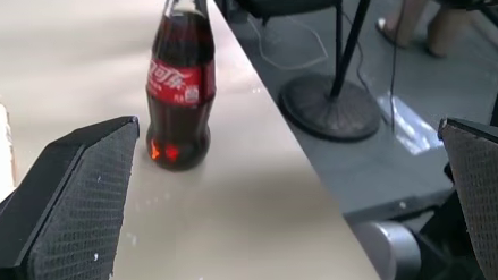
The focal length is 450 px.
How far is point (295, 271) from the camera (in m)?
0.330
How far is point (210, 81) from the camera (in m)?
0.355
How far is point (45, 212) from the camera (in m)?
0.063
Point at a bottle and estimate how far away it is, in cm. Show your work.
Position in the image: (182, 74)
Edges: (150, 64), (213, 64)
Apparent span = 213 − 150 = 63 px
True span ≈ 4.9 cm
Distance from the camera = focal length × true span / apparent span = 450 × 4.9 / 63 = 35.0 cm
